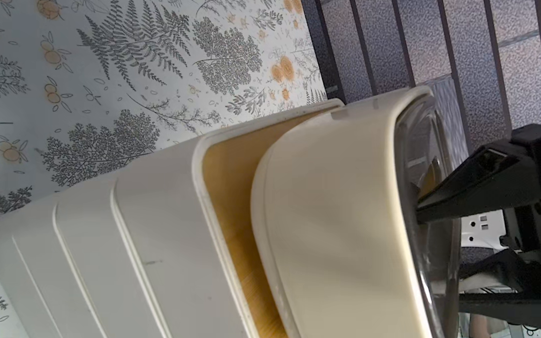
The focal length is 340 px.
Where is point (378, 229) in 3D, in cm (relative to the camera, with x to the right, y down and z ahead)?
(3.7, 1.9, 10.9)

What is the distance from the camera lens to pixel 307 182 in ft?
0.409

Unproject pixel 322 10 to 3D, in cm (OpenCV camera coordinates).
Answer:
(13.0, -35.8, 82.0)

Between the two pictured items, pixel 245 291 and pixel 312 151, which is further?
pixel 245 291

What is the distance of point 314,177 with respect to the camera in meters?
0.124

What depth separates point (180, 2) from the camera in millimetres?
492

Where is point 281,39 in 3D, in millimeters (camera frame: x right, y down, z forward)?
(28, -238, 678)

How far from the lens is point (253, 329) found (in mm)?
157

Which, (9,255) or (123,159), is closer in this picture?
(9,255)

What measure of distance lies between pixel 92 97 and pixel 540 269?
0.410 metres

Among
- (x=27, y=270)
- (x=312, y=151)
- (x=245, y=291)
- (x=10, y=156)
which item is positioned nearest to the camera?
(x=312, y=151)

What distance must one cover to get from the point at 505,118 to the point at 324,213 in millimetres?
711

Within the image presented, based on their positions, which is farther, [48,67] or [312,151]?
[48,67]

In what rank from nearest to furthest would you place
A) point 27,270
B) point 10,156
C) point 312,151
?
point 312,151
point 27,270
point 10,156

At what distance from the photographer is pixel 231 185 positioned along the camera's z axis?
16.3 cm

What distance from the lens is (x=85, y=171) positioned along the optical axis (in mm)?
359

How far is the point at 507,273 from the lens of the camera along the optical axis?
0.608 ft

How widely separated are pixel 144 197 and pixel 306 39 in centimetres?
66.9

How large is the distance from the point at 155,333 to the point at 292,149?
128 millimetres

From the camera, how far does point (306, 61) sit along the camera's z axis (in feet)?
2.432

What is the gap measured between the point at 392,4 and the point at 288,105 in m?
0.332

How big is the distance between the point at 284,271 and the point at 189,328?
74 millimetres

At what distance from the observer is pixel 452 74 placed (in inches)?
26.72
